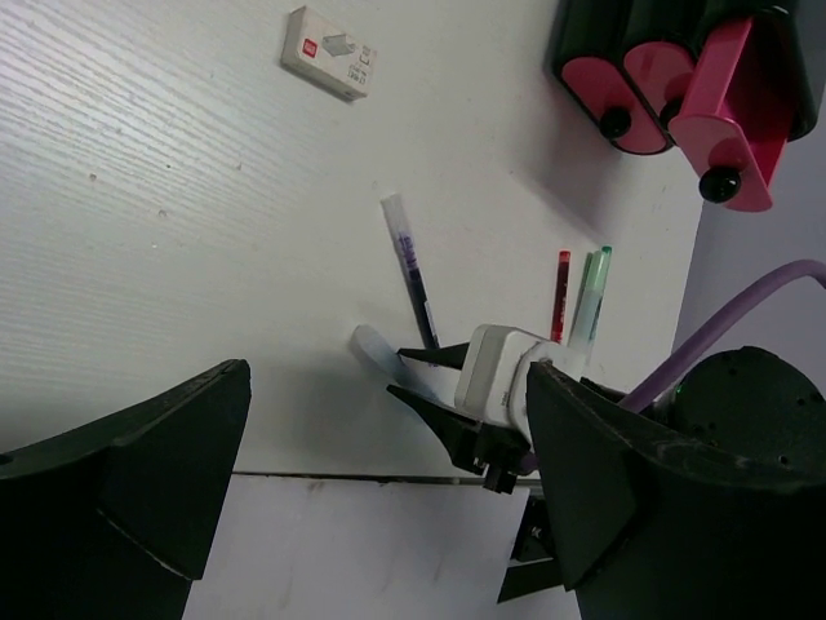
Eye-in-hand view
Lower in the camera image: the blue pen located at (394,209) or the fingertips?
the fingertips

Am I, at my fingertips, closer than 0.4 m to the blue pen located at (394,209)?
yes

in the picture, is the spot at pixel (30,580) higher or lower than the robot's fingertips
lower

